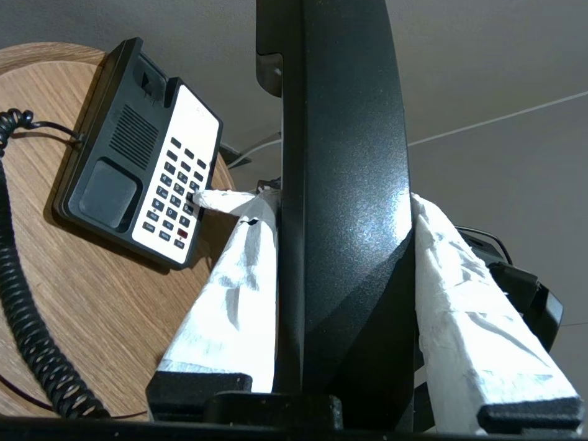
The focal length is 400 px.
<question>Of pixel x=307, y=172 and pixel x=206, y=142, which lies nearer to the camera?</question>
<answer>pixel x=307, y=172</answer>
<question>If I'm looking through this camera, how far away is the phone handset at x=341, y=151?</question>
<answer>10.4 cm</answer>
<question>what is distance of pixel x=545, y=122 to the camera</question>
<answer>87.5 cm</answer>
